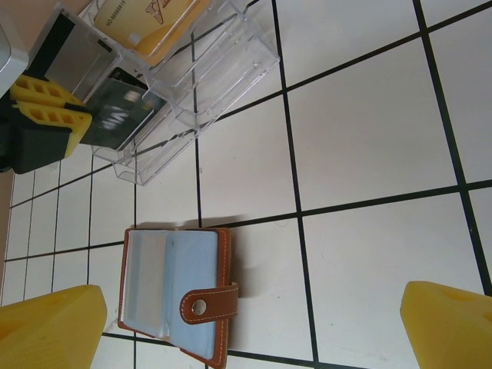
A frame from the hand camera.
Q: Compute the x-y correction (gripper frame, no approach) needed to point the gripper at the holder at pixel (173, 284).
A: left by 6.6cm, then down by 12.3cm
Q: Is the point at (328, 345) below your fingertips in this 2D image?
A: yes
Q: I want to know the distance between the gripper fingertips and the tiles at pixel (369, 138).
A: 14.8cm
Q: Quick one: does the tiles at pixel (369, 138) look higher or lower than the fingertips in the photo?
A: higher
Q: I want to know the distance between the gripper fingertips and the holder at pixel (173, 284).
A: 19.3cm
